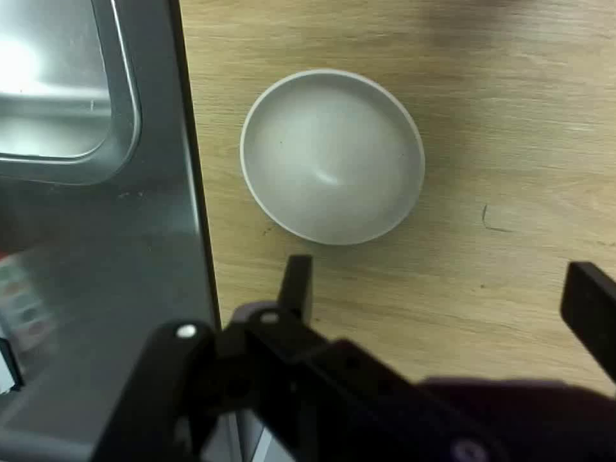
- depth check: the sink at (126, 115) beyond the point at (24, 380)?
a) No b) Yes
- a) No
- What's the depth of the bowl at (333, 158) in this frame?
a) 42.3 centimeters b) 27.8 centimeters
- a) 42.3 centimeters
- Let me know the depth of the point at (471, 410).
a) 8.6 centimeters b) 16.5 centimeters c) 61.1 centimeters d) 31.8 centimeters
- a) 8.6 centimeters
